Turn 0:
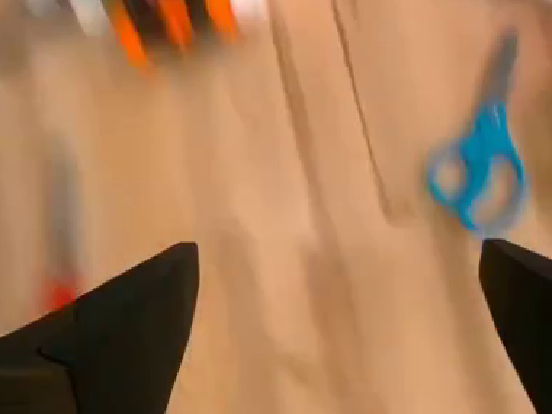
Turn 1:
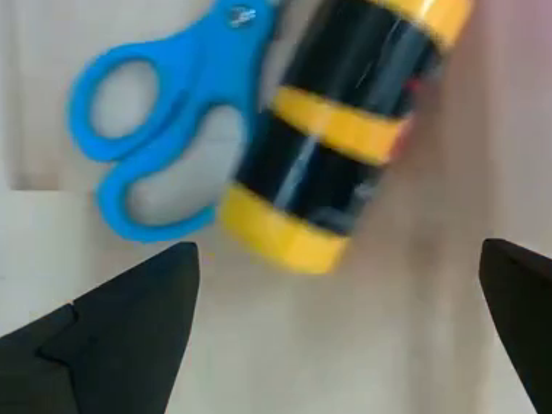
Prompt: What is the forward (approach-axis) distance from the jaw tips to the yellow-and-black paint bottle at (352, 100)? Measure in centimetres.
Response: around 1.0 centimeters

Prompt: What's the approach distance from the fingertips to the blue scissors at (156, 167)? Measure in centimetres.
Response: around 3.7 centimeters

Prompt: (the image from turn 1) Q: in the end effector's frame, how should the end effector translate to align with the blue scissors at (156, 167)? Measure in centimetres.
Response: 5.5 centimeters left, 1.1 centimeters up

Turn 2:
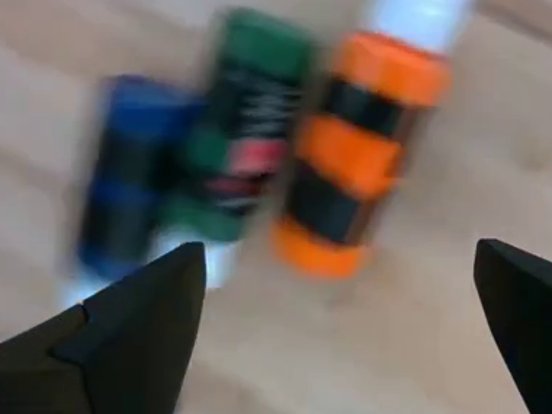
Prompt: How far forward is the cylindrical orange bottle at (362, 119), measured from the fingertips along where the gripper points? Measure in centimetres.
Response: around 4.2 centimeters

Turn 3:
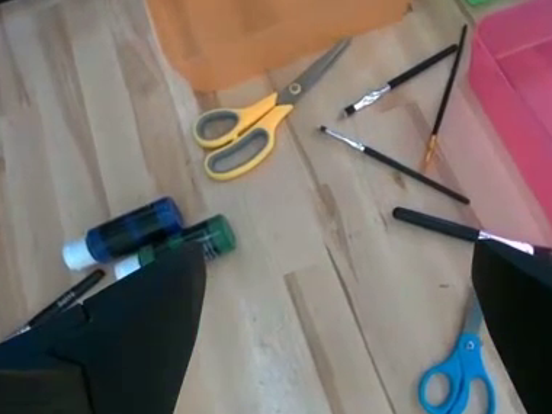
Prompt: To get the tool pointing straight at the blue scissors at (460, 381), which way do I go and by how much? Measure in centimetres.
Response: 11.0 centimeters right, 21.5 centimeters down

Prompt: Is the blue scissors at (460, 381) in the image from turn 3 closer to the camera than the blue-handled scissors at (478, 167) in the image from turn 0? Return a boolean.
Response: false

